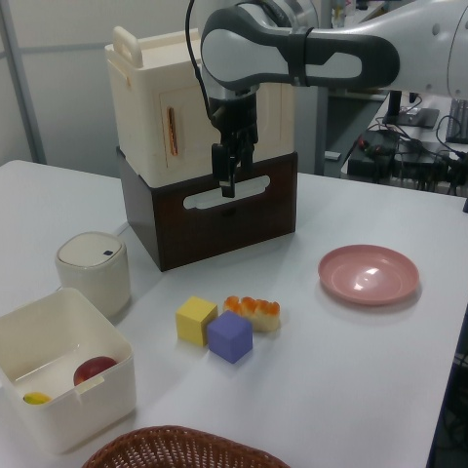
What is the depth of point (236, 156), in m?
0.961
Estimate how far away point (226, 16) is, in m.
0.740
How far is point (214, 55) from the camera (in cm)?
75.3
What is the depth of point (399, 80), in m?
0.670
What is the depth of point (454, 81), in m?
0.642
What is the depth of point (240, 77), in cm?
75.8
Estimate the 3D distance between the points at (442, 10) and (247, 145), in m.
0.423
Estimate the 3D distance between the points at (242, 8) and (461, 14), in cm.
26.0
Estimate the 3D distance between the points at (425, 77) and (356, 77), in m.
0.074
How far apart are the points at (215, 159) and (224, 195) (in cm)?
7.6
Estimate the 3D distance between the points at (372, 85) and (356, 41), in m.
0.054
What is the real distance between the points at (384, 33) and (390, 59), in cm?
2.9
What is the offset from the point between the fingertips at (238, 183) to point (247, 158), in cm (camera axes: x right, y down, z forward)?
1.7, -4.6, 1.6
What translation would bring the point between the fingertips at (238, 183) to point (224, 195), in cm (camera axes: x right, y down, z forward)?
-2.7, 2.3, -4.3
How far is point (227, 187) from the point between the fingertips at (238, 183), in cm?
6.1
